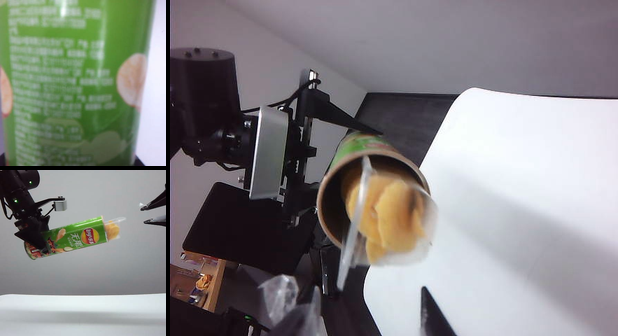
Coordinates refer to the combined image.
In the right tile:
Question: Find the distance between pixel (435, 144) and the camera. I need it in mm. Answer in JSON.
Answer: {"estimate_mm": 651}

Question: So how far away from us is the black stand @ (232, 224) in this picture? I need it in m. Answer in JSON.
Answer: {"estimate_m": 1.714}

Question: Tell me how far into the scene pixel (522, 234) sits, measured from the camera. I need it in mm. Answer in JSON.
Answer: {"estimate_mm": 386}

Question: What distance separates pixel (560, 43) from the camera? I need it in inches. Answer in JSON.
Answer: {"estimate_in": 36.8}

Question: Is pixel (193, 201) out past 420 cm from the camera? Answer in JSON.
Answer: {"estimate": false}

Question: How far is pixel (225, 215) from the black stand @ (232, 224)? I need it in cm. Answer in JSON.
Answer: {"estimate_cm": 6.4}

